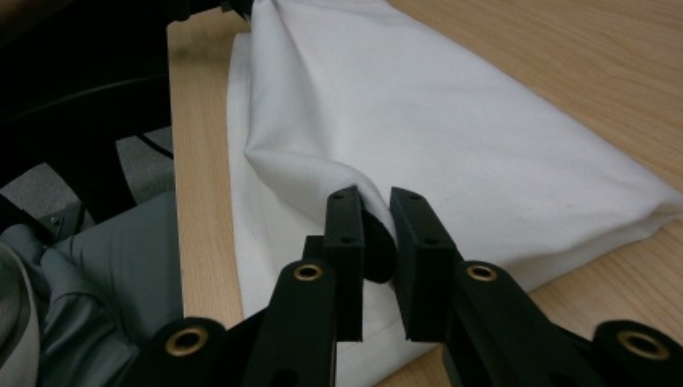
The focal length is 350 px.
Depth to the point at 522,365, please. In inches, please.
1.9 in.
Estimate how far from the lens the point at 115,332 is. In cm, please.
31.5 cm.
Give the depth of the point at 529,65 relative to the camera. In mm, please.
267 mm.
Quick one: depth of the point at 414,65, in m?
0.253 m.
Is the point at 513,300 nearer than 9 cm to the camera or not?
Yep.
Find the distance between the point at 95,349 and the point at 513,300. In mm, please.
350 mm.
